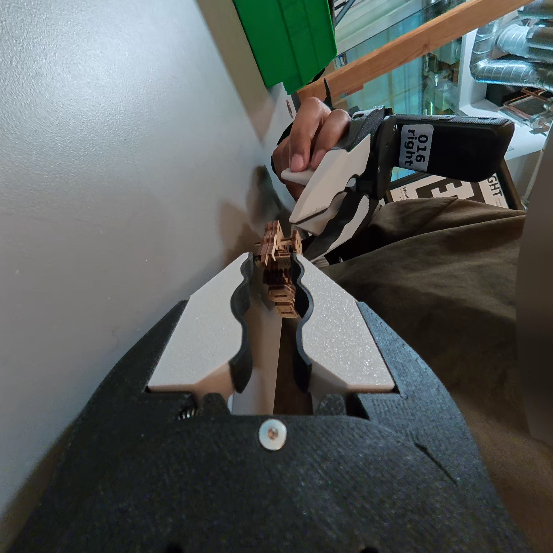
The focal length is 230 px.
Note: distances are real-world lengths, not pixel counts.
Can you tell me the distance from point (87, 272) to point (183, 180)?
0.079 meters

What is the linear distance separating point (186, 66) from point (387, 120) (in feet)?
0.520

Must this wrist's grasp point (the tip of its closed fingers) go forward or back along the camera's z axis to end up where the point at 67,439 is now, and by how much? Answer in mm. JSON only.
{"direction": "back", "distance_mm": 85}

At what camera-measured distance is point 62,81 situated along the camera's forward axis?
0.085 metres

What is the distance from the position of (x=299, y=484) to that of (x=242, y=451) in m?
0.013

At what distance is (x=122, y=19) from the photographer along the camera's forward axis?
11.7 centimetres

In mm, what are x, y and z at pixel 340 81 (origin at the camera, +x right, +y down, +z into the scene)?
(599, -1838, 2189)

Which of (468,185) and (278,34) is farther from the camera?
(468,185)

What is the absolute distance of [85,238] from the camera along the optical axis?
82 millimetres

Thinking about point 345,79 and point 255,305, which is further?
point 345,79

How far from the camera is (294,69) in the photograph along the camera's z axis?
1.040ft

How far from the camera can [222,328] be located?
0.081 m

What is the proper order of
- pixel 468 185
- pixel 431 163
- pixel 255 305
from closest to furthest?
pixel 255 305
pixel 431 163
pixel 468 185

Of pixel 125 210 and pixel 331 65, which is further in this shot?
pixel 331 65

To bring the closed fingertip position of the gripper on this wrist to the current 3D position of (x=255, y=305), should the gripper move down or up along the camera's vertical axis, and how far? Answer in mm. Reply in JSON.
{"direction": "down", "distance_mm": 37}

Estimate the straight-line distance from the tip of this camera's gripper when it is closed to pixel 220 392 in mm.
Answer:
98

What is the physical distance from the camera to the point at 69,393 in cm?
7.0

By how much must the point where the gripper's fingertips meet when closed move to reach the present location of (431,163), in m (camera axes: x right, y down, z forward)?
(0.142, -0.089, 0.060)

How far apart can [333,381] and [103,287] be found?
85 millimetres

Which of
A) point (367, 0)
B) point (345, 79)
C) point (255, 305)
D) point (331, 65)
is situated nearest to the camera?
point (255, 305)

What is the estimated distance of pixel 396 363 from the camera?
0.070 meters

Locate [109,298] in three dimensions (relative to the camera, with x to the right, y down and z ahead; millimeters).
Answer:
(-61, 8, 86)

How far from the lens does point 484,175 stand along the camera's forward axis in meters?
0.186

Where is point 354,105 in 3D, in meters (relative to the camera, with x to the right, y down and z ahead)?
(1.559, -3.414, 4.625)

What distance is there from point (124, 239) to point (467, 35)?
4.541 meters

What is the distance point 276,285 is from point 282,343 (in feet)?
0.302

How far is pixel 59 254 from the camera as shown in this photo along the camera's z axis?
0.074m
